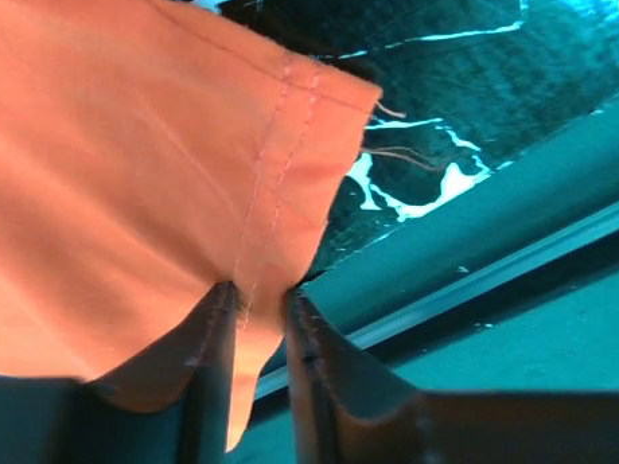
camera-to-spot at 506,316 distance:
15 cm
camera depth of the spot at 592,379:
16 cm
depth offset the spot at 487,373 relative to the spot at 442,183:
4 cm
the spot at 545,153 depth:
12 cm
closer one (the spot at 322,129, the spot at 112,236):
The spot at 322,129
